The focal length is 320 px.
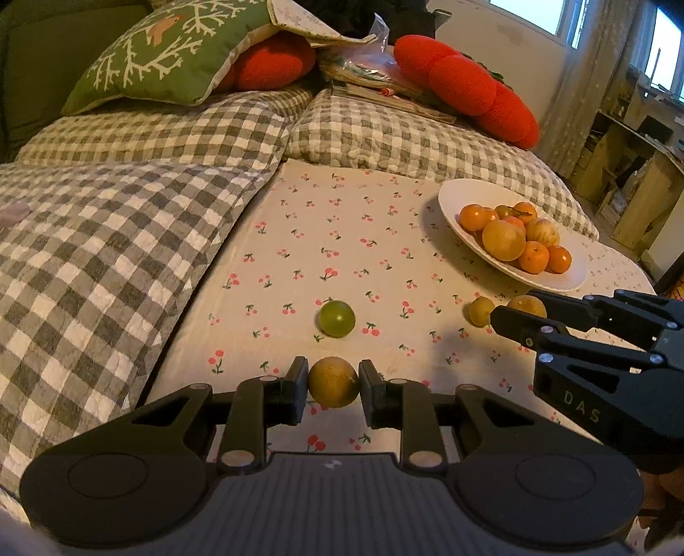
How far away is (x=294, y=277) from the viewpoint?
0.280 m

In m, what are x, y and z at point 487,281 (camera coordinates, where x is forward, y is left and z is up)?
(0.316, -0.169, 0.012)

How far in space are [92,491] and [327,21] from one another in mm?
1273

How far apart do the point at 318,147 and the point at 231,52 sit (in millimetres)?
207

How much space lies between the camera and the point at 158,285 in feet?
0.673

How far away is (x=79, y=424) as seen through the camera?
126mm

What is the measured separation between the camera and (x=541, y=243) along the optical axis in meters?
0.298

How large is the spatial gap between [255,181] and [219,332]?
0.167 metres

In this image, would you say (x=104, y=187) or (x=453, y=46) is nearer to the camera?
(x=104, y=187)

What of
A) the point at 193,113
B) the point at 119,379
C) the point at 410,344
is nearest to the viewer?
the point at 119,379

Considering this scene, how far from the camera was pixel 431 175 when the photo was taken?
17.28 inches

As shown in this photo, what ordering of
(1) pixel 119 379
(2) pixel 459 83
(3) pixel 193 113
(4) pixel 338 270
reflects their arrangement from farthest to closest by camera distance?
(2) pixel 459 83 → (3) pixel 193 113 → (4) pixel 338 270 → (1) pixel 119 379

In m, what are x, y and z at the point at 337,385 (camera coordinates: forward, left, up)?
(0.141, -0.003, -0.042)

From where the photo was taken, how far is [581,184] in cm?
175.3

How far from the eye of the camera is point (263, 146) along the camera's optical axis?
0.355 meters

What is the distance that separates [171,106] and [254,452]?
519mm

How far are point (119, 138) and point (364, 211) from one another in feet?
1.213

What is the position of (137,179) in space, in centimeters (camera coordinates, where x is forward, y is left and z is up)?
(24.7, 18.4, 10.7)

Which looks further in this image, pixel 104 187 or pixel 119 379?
pixel 104 187

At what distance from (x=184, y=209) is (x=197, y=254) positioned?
48mm

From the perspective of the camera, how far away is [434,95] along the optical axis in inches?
21.17

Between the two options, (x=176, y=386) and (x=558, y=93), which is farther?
(x=558, y=93)

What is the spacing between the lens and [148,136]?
0.344 m
